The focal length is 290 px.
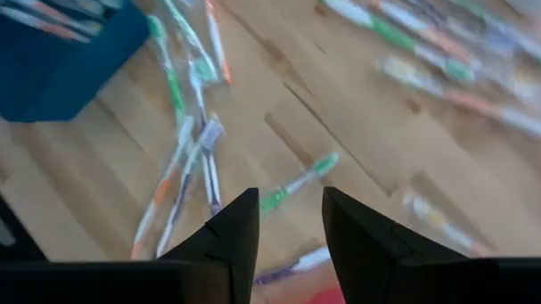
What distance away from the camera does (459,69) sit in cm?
28.8

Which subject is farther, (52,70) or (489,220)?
(52,70)

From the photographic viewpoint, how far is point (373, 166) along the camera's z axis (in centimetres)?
30.6

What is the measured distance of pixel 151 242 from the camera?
33.5 centimetres

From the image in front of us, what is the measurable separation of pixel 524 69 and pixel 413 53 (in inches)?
4.09

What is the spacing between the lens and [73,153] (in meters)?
0.359

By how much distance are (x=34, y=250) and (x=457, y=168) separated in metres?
0.507

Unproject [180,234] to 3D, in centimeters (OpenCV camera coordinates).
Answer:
(-10.3, 9.4, 33.2)

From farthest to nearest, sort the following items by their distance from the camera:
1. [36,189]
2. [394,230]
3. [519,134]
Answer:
[36,189] → [519,134] → [394,230]

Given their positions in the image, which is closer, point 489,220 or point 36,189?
point 489,220

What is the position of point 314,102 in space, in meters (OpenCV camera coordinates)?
(0.048, -0.053, 0.317)

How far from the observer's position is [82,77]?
31.3 centimetres

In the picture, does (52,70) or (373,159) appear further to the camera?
(52,70)

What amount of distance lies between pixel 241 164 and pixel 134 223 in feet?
0.490

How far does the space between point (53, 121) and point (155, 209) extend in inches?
7.15

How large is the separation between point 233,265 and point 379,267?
32 millimetres

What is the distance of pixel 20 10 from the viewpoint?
365 mm

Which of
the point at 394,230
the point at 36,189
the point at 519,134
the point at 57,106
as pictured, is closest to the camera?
the point at 394,230

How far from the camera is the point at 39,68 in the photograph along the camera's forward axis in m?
0.370

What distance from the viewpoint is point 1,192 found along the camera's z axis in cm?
37.4

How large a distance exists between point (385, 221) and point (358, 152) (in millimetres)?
241

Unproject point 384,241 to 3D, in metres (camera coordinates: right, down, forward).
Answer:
(0.026, 0.020, 0.066)

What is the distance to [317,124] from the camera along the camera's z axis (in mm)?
316
